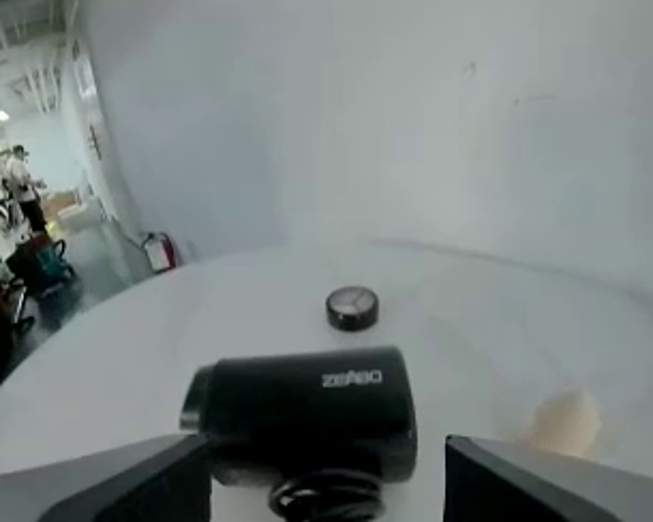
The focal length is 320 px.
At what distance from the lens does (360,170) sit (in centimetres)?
52.6

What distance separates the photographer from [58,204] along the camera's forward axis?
3748mm

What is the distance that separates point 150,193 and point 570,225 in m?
1.718

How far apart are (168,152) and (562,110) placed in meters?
1.243

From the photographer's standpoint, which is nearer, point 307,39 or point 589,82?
point 589,82

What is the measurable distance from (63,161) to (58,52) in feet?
6.880

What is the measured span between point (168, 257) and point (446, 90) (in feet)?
5.088

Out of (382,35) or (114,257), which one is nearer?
(382,35)

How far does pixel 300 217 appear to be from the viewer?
2.315ft

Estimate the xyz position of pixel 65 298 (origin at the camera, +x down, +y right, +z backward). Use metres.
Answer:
(0.246, -1.874, -1.931)

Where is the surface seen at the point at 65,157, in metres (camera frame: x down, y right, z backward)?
(-1.761, -4.255, -4.337)

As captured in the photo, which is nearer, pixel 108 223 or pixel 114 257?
pixel 114 257

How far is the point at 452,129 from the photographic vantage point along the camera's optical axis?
0.383 metres

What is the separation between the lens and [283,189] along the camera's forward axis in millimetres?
711

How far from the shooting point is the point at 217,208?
3.330ft

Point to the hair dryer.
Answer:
[302,411]

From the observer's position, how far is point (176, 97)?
932 millimetres

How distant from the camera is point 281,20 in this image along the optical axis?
0.497 metres
